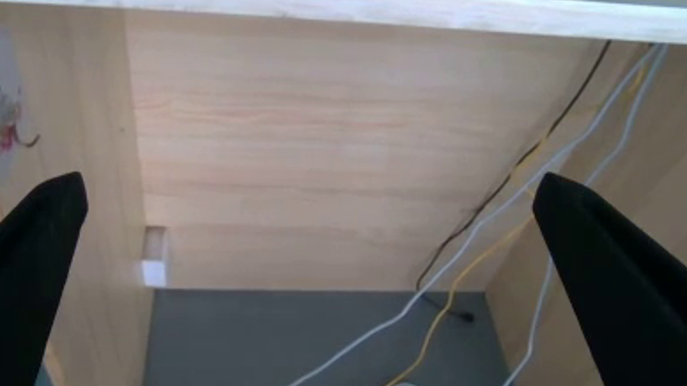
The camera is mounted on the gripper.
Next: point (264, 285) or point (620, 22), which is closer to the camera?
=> point (620, 22)
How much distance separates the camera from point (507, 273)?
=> about 1.265 m
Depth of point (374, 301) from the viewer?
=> about 1.288 m
